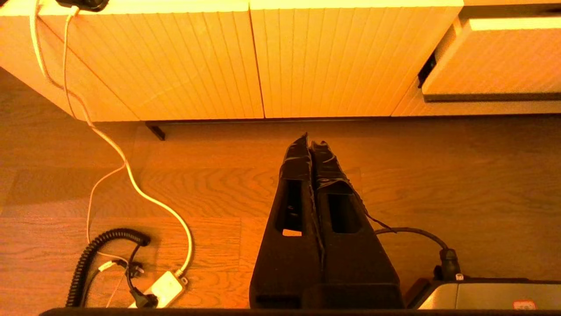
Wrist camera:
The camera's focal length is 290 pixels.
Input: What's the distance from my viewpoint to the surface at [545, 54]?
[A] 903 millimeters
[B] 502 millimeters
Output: B
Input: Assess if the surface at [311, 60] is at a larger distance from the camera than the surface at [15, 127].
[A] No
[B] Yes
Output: A
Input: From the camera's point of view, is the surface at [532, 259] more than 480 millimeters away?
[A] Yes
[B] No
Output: A
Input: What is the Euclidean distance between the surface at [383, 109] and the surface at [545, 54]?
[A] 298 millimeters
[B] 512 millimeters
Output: A
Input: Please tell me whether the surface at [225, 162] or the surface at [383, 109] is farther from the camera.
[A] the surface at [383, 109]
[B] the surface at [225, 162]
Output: B
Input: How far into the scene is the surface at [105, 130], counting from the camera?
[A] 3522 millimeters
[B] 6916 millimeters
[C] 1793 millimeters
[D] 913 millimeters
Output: D
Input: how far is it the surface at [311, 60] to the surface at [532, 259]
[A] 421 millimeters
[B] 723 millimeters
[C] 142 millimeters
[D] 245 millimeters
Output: B
